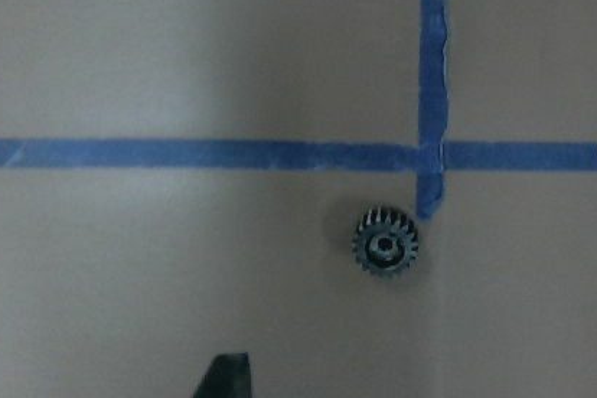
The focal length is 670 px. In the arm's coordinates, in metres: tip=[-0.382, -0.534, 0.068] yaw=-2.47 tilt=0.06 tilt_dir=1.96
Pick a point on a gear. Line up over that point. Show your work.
Gear: pixel (387, 244)
Spot straight below the gripper: (440, 257)
Error right in the picture ≈ -0.018 m
Error up in the picture ≈ 0.007 m
Picture right, in the arm's axes = (cos(yaw), sin(yaw)) = (cos(-2.47), sin(-2.47)) = (-0.783, -0.622)
Picture up, in the arm's axes = (-sin(yaw), cos(yaw)) = (0.622, -0.783)
Move = error right * picture right + error up * picture up = -0.018 * (-0.783, -0.622) + 0.007 * (0.622, -0.783) = (0.018, 0.006) m
Goal = tip + move = (-0.382, -0.534) + (0.018, 0.006) = (-0.364, -0.528) m
Distance to move = sqrt(0.018^2 + 0.006^2) = 0.019 m
Lined up to begin with (within 0.02 m)? 0.019 < 0.02, so yes
